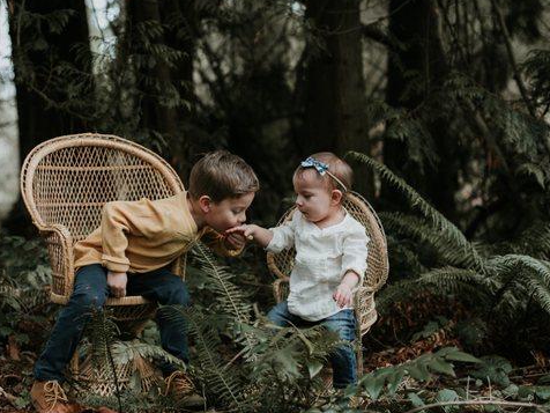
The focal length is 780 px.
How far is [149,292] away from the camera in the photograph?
3.79 m

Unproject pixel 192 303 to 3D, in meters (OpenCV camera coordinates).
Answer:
(-0.51, 0.59, 4.74)

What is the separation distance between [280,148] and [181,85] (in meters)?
2.20

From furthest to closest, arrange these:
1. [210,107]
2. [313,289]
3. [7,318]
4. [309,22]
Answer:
[210,107]
[309,22]
[7,318]
[313,289]

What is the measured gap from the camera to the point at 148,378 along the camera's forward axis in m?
3.88

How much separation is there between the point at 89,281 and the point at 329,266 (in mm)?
1121

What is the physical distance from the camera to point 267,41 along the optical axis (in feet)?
24.4

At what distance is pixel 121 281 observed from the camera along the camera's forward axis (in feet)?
11.8

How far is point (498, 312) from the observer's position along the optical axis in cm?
449

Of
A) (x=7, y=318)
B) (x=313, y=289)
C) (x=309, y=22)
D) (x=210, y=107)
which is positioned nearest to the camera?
(x=313, y=289)

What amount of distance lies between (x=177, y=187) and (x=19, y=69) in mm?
1551

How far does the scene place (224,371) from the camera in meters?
3.33

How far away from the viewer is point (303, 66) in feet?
21.7

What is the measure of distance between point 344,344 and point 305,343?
437 millimetres

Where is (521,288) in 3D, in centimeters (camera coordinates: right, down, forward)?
(140, 46, 445)

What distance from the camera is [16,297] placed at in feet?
14.9

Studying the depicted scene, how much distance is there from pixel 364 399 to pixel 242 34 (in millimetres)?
4253

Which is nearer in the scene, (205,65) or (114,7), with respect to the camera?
(114,7)

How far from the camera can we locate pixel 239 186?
12.0 feet

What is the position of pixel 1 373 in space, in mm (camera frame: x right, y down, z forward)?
(-1440, 877, 4059)

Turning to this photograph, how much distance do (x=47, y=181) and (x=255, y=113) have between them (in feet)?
11.3

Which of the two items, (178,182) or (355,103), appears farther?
(355,103)
